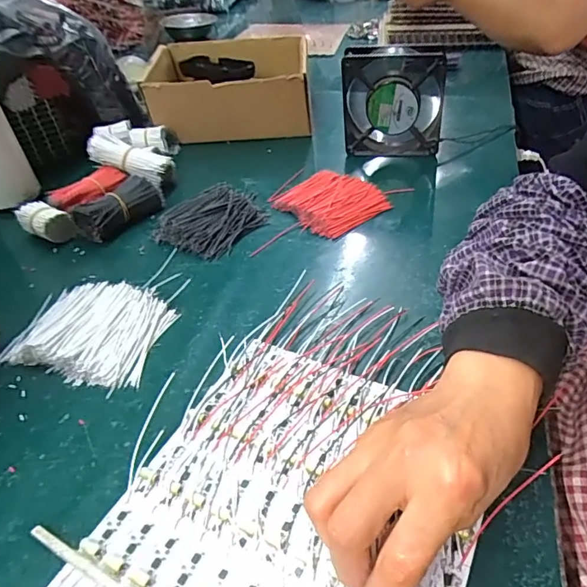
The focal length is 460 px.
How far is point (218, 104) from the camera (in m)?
0.629
